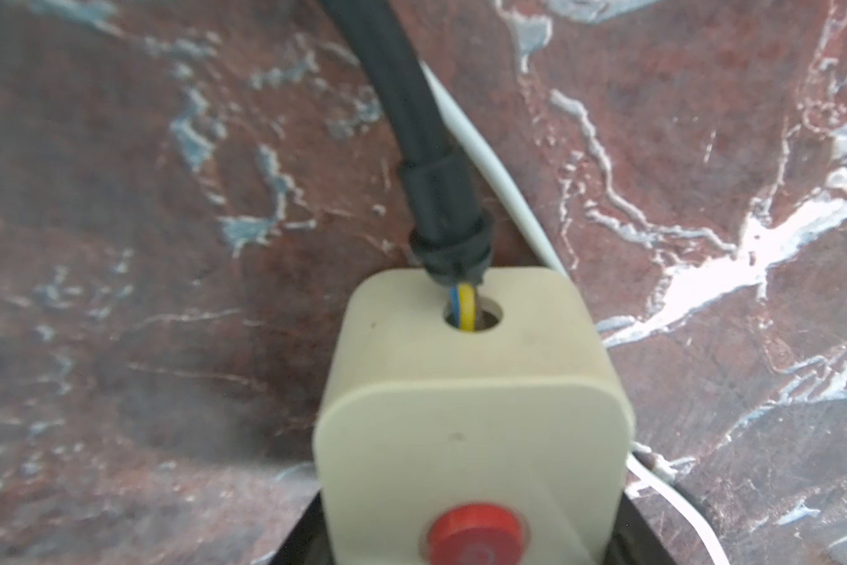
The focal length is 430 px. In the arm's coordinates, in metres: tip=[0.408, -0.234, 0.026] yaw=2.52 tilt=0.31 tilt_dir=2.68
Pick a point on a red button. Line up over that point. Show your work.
Red button: at (474, 539)
Going straight down, the gripper lands at: (467, 478)
Gap right in the picture: about -0.006 m
Gap up in the picture: about 0.019 m (measured parallel to the ground, though from here the point appears below the landing spot)
Picture right, in the arm's axes = (cos(yaw), sin(yaw)) = (cos(2.52), sin(2.52)) = (-0.813, 0.582)
Picture up, in the arm's axes = (-sin(yaw), cos(yaw)) = (-0.582, -0.813)
Move = gap right * picture right + gap up * picture up = -0.006 * (-0.813, 0.582) + 0.019 * (-0.582, -0.813) = (-0.006, -0.019) m
Goal = tip + move = (0.408, -0.234) + (-0.006, -0.019) = (0.402, -0.253) m
Distance to move = sqrt((-0.006)^2 + (-0.019)^2) = 0.01992 m
Lined up before the move (within 0.02 m)? 0.01992 < 0.02, so yes
